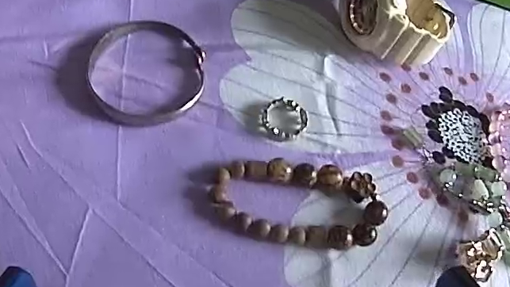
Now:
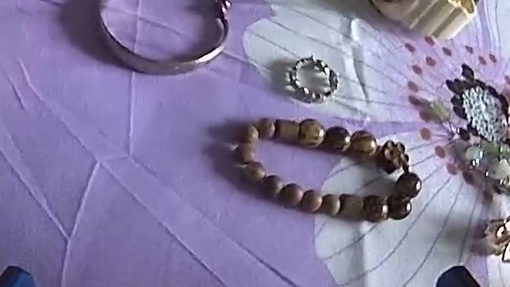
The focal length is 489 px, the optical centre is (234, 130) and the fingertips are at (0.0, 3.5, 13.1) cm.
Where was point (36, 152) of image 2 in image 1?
[39, 204]
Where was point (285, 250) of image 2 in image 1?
[256, 278]
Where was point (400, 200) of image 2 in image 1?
[365, 228]
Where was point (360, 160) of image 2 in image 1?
[329, 192]
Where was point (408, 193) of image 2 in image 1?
[373, 221]
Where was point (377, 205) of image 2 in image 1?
[342, 234]
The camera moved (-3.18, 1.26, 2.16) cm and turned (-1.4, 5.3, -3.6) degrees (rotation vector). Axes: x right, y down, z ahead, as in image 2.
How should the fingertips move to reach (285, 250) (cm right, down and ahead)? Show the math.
Match in image 1: (256, 278)
Lens distortion: small
Without the rotation = (256, 278) rotated by (1.4, -5.3, 3.6) degrees = (202, 265)
Shift in x = 202 - 285 = -83 px
Pixels from centre = 202 - 234 = -32 px
Depth = (focal length * move right - pixels from centre * move ahead) / shift = (489 * (-3.18) - (-32) * 2.16) / (-83) = (-1555.02 - (-69.12)) / (-83) = -1485.9 / (-83) = 17.9 cm
Right of the camera = (x - centre x) * depth / focal length = (285 - 234) * 17.9 / 489 = 1.9 cm
Down from the camera = (y - centre y) * depth / focal length = (250 - 130) * 17.9 / 489 = 4.4 cm
Offset = (right, down, depth) - fingertips = (1.9, 4.4, 17.9) - (0.0, 3.5, 13.1) = (1.9, 0.9, 4.8) cm
Between the fingers? no
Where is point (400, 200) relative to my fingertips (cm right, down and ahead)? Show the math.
Match in image 1: (365, 228)
Lens distortion: small
Without the rotation = (365, 228) rotated by (1.4, -5.3, 3.6) degrees = (311, 220)
Shift in x = 311 - 400 = -89 px
Pixels from centre = 311 - 234 = 77 px
Depth = (focal length * move right - pixels from centre * move ahead) / shift = (489 * (-3.18) - 77 * 2.16) / (-89) = (-1555.02 - 166.32) / (-89) = -1721.34 / (-89) = 19.3 cm
Right of the camera: about 7.0 cm
Down from the camera: about 2.9 cm
Offset = (right, down, depth) - fingertips = (7.0, 2.9, 19.3) - (0.0, 3.5, 13.1) = (7.0, -0.6, 6.2) cm
Between the fingers? no
